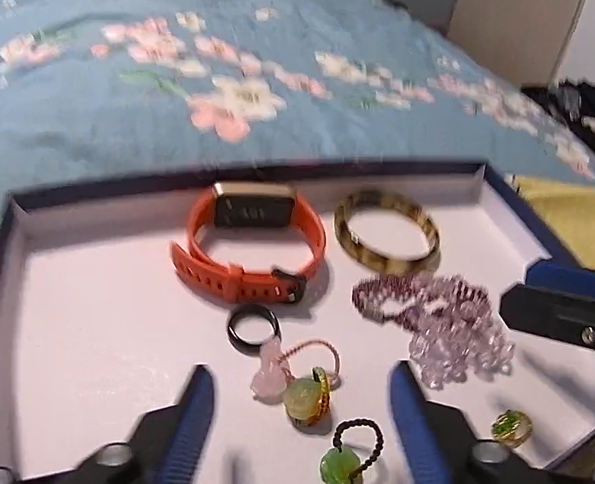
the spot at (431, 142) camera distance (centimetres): 51.1
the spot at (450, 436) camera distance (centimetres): 7.8
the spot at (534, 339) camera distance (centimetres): 19.9
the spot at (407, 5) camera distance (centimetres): 216.5
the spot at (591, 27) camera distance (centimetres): 135.4
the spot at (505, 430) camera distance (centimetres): 14.9
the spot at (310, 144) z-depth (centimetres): 43.7
